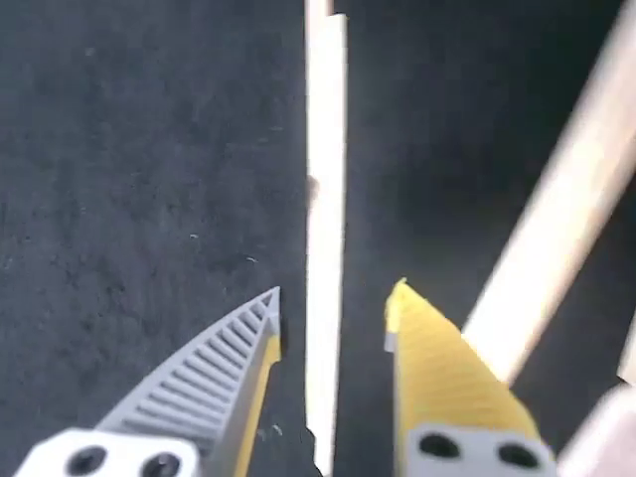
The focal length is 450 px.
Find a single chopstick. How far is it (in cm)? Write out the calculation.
Pixel: (325, 179)
Endpoints: (307, 238), (344, 238)
Span in pixels = 344 − 307 = 37 px
Physical span ≈ 1.5 cm
Depth = focal length × physical span / span in pixels = 450 × 1.5 / 37 = 18.2 cm
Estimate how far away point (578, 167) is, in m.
0.177
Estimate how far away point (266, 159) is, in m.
0.182
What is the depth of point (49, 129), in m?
0.184
